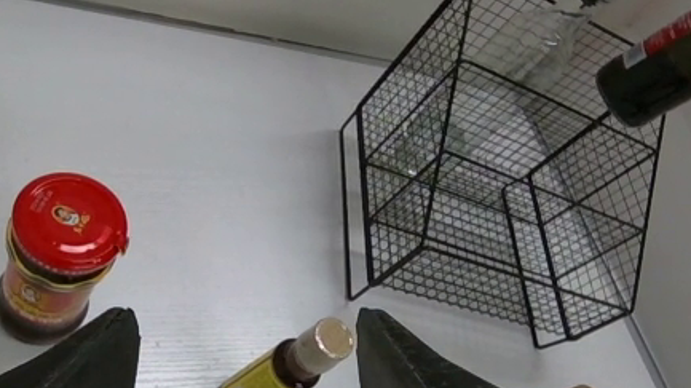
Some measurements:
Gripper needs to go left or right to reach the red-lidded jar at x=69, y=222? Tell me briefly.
It's left for the red-lidded jar at x=69, y=222.
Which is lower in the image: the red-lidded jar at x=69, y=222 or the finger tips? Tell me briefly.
In the image, the finger tips appear lower than the red-lidded jar at x=69, y=222.
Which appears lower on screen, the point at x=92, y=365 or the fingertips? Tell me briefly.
The point at x=92, y=365 is lower in the picture.
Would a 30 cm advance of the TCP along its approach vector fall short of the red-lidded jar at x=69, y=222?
Nope
